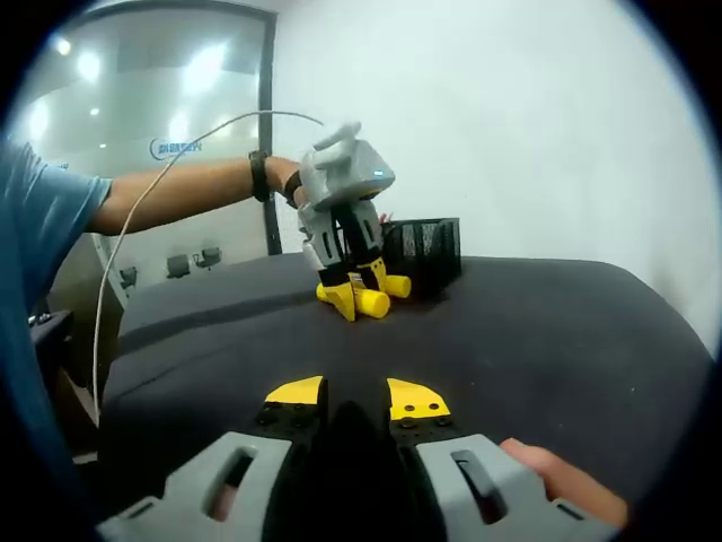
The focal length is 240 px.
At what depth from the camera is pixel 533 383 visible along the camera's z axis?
11.3 cm

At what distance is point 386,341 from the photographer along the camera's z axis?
0.21 meters

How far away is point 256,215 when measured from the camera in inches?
39.91

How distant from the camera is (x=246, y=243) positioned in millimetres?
987

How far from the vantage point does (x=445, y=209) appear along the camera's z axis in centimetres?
56.5

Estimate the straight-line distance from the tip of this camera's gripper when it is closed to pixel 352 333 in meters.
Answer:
0.10

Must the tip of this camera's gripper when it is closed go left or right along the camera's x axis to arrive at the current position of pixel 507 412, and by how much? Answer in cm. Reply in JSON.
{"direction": "right", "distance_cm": 7.3}

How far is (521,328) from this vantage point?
0.604ft

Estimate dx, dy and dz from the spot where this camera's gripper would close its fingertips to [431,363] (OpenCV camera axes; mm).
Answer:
(43, 14, 36)

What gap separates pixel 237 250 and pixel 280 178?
0.82 meters

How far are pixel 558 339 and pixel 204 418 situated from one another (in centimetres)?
28.3

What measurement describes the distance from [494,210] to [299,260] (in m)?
0.58

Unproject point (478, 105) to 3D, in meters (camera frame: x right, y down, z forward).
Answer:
(0.290, -0.398, 0.421)

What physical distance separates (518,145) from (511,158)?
0.129ft

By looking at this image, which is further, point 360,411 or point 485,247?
point 485,247

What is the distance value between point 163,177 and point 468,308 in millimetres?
404

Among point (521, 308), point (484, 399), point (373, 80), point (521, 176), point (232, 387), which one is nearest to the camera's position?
point (484, 399)

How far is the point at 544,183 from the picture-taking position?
1.248ft

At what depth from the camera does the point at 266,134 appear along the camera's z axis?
95.8cm

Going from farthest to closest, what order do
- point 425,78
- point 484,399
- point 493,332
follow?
point 425,78
point 493,332
point 484,399

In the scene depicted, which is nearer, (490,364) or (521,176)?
(490,364)

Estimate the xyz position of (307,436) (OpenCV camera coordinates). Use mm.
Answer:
(-16, 53, 61)

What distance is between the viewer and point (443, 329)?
0.21 m

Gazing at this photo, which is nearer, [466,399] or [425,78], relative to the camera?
[466,399]

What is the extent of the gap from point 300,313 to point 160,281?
2.648 feet

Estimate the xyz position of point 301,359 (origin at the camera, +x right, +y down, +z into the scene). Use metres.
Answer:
(-0.048, 0.076, 0.188)

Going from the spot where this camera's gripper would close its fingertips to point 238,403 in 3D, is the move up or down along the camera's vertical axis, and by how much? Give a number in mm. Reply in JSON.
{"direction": "down", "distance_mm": 36}
